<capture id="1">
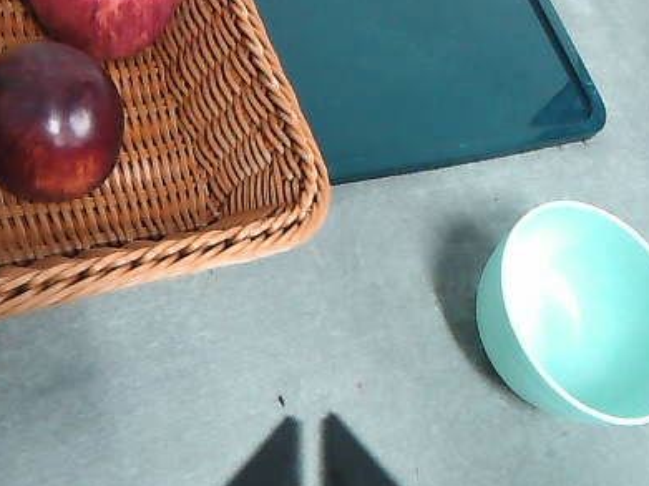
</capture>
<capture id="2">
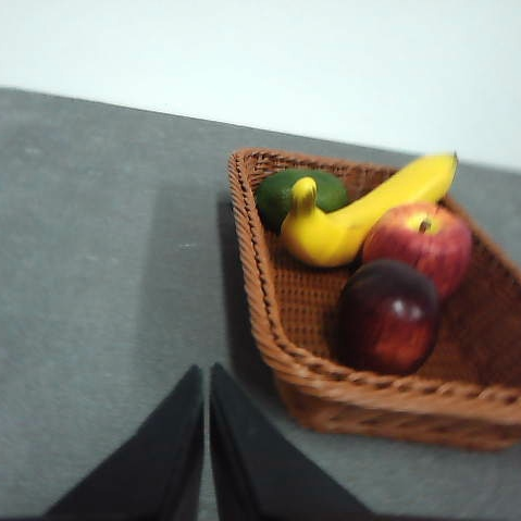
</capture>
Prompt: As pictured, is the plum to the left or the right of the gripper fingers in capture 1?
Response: left

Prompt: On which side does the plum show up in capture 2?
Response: right

